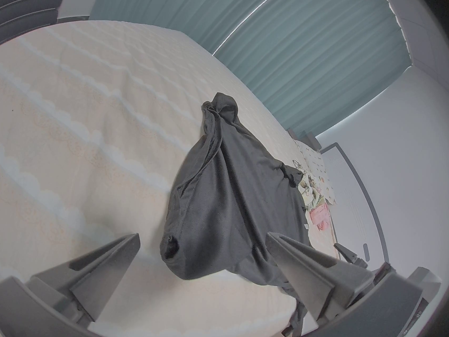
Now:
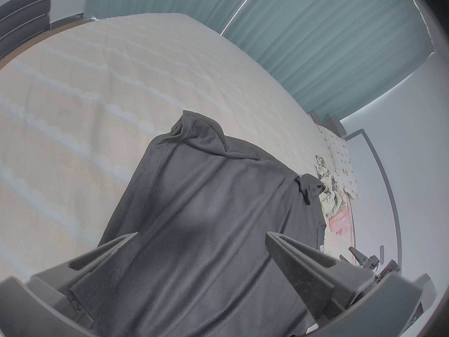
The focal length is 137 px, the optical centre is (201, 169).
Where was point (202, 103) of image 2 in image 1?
[201, 96]
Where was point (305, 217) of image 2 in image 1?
[288, 200]
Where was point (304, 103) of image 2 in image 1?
[283, 121]
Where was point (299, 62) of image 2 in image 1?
[279, 83]
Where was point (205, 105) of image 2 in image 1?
[203, 97]
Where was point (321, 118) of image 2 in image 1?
[298, 135]
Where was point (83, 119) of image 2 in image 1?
[114, 80]
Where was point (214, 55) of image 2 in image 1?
[208, 68]
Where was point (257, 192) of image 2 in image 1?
[245, 164]
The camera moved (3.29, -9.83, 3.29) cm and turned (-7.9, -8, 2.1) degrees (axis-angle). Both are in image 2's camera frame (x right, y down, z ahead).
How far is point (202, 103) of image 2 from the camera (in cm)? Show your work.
Match in image 1: (201, 96)
Lens distortion: too large to triangulate
Estimated depth ~ 26.5 cm
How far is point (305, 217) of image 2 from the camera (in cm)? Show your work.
Match in image 1: (288, 200)
Lens distortion: too large to triangulate
Estimated depth ~ 31.4 cm
